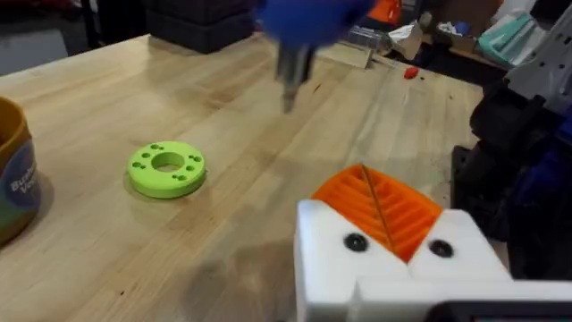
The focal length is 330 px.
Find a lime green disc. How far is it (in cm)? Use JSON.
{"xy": [165, 166], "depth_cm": 41.0}
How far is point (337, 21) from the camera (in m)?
0.08
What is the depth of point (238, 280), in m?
0.31
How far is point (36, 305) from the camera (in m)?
0.26
